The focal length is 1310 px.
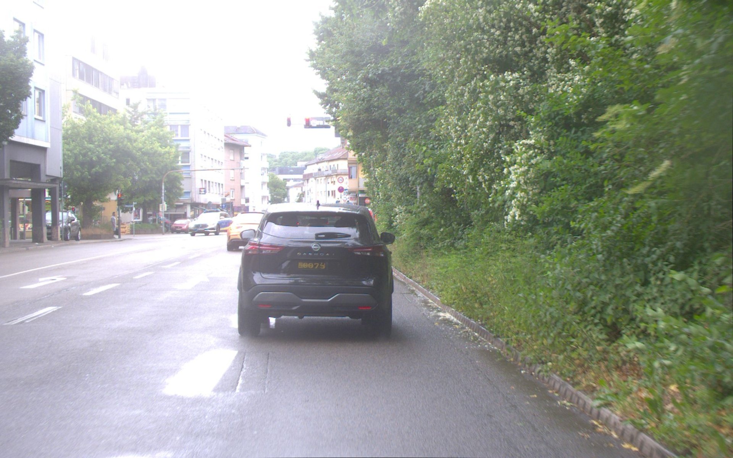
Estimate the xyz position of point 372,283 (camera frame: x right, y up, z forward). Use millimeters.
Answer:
(90, -646, 14421)

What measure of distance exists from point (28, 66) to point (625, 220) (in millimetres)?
44229

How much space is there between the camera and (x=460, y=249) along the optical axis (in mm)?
26965

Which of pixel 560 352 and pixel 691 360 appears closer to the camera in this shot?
pixel 691 360

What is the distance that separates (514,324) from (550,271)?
2.22 feet

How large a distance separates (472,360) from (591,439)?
469 centimetres

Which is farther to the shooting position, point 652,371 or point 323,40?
point 323,40

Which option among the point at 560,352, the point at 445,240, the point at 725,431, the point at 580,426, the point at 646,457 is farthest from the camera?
the point at 445,240

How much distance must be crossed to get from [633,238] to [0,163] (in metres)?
45.8

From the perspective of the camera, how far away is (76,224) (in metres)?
70.1

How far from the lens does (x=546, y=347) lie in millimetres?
12701

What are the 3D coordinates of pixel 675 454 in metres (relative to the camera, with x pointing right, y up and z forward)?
(1.86, -1.36, 7.80)

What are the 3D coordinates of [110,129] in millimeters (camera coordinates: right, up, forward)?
(-15352, 5705, 79371)

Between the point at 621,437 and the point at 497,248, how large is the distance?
1093cm

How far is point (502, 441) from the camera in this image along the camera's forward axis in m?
8.76

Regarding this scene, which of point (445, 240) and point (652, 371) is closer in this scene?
point (652, 371)

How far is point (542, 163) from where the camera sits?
45.4 ft

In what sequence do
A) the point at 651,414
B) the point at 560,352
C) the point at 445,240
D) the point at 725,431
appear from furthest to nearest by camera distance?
the point at 445,240
the point at 560,352
the point at 651,414
the point at 725,431

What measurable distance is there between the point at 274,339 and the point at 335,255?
149 cm

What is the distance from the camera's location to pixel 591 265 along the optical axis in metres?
11.5

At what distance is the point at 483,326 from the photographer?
1698cm

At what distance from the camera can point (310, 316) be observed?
14389 millimetres

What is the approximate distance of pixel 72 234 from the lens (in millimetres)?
68005
